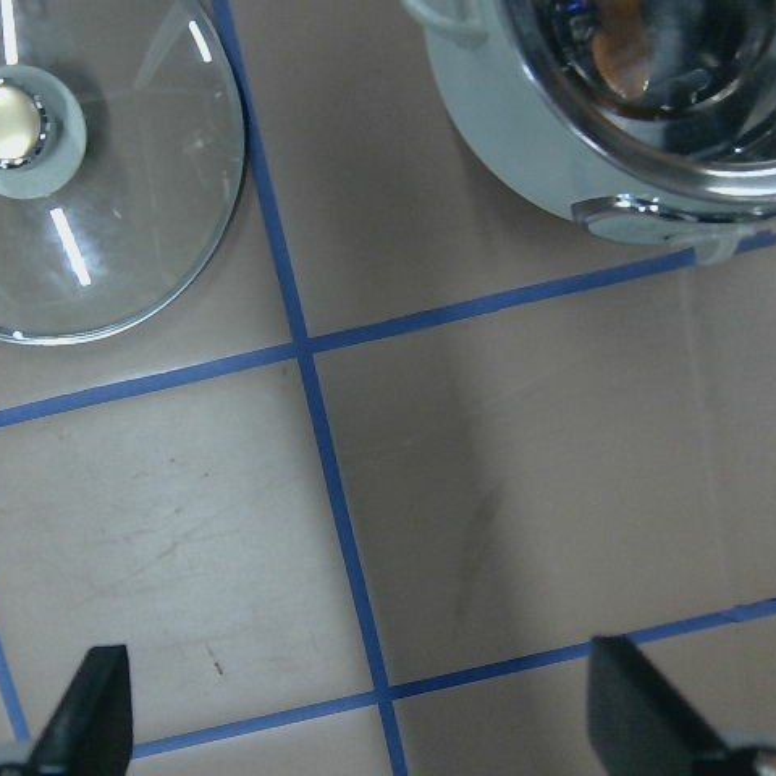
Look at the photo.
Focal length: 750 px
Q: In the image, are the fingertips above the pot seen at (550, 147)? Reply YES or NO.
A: NO
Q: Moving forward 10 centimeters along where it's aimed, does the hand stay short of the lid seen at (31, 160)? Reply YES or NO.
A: YES
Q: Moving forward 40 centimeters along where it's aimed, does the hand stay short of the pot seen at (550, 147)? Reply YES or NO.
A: NO
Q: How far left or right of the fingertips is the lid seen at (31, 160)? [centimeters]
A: 14.8 to the left
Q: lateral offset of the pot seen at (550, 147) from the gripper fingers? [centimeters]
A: 10.3 to the right
